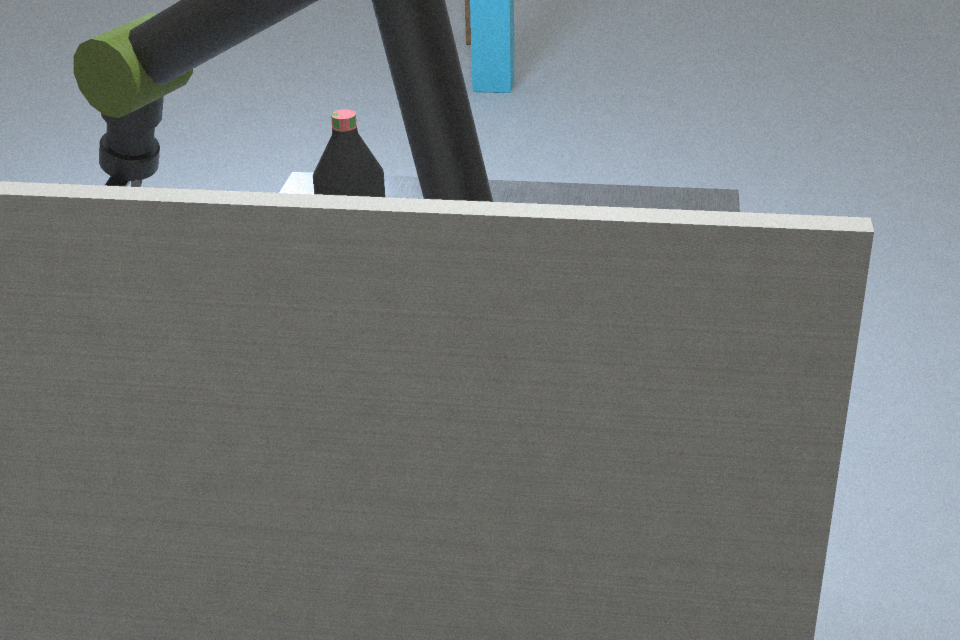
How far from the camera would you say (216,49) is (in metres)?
1.434

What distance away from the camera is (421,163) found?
4.493ft

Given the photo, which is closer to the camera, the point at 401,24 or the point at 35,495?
the point at 35,495

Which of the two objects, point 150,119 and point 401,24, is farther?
point 150,119

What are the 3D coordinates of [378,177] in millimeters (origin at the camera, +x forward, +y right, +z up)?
(1610, -124, 174)

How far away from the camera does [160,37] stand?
4.736ft

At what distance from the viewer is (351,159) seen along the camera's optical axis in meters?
1.588

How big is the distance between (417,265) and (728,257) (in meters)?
0.203

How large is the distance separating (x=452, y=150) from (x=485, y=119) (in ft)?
9.243

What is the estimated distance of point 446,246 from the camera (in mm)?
864

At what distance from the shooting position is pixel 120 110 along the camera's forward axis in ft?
4.914

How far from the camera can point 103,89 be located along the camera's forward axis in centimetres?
149.5

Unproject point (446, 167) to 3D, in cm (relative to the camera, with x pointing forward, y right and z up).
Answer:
(135.9, -3.5, 15.7)

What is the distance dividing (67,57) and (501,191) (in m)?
3.096

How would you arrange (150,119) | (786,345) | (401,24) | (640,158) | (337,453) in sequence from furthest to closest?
(640,158)
(150,119)
(401,24)
(337,453)
(786,345)

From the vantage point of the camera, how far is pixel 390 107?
4.236 meters

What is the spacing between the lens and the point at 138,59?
57.88 inches

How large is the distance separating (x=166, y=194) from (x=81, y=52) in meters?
0.680

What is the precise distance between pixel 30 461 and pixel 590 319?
0.454 metres

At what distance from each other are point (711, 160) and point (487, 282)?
3061 millimetres

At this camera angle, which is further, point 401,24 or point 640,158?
point 640,158

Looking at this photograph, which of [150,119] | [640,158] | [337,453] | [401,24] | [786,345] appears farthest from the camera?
[640,158]

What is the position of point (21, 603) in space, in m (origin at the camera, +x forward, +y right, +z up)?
(1.095, -0.381, -0.236)
